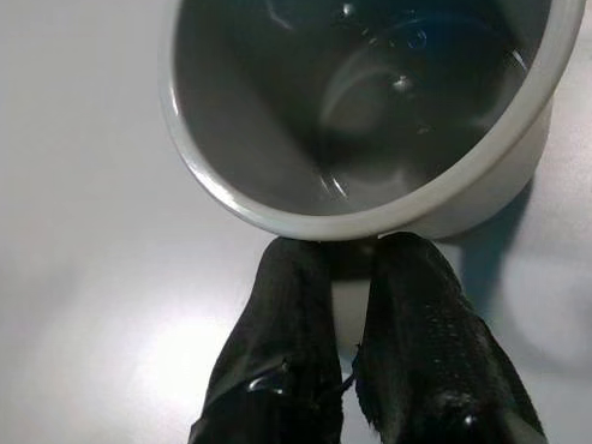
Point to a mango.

Not in frame.

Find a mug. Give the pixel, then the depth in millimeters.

(371, 77), 151 mm

